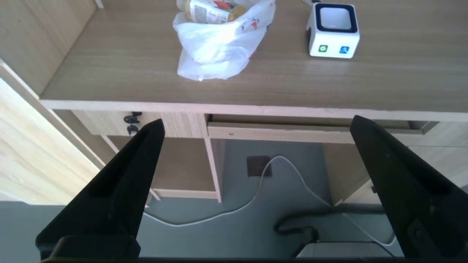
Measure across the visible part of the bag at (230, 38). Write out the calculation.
Real size: about 14.5 cm
Edge pixels: (181, 42), (262, 37)
Size in the image = sqrt((262 - 181)^2 + (42 - 37)^2) = 81 px
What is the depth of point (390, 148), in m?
0.10
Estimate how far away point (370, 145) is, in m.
0.11
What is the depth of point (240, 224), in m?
0.99
